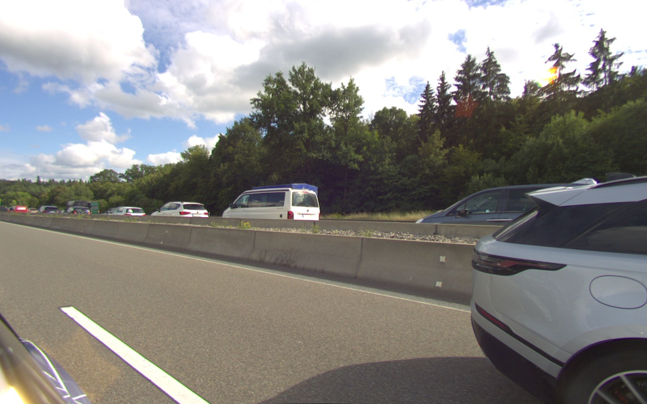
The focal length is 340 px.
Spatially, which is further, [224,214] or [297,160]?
[297,160]

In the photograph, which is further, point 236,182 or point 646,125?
point 236,182

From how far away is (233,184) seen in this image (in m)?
69.3

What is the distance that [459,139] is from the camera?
181ft

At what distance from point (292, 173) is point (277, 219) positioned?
47.4 m

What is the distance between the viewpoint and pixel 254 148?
244 ft

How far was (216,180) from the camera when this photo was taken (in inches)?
2934

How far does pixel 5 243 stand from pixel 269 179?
47174mm

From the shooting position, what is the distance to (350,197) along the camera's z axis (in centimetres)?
314

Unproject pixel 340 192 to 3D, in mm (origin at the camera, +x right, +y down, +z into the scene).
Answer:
(225, -88, 3514)

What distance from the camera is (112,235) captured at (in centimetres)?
1591

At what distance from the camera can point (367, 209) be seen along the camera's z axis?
49.7 meters

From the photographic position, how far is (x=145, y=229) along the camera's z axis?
13.9 meters

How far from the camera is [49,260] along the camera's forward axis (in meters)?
9.67

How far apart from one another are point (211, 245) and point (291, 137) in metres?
38.7

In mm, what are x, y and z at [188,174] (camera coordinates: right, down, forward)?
(-29910, -5945, 77468)

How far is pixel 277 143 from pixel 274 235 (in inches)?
1911

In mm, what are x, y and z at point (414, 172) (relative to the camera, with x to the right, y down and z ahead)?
(14141, -4077, 49264)

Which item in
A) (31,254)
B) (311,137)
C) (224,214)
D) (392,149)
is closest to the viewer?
(31,254)

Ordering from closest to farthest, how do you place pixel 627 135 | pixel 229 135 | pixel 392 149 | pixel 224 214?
1. pixel 224 214
2. pixel 627 135
3. pixel 392 149
4. pixel 229 135

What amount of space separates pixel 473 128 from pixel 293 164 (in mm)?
31129

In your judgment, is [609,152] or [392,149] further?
[392,149]

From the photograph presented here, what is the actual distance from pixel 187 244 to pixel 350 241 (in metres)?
6.72
